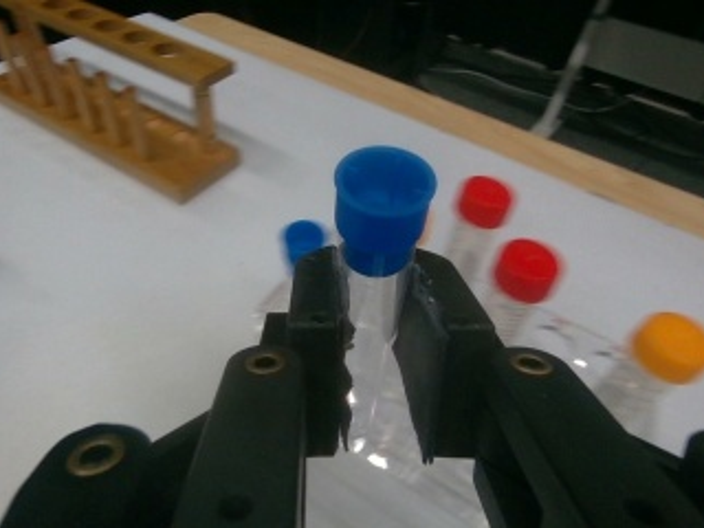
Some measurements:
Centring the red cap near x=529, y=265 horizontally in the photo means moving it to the left.
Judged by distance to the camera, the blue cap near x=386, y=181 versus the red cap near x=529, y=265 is closer.
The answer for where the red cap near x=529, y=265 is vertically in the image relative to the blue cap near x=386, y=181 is down.
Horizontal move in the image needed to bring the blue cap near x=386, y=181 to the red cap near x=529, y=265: right.
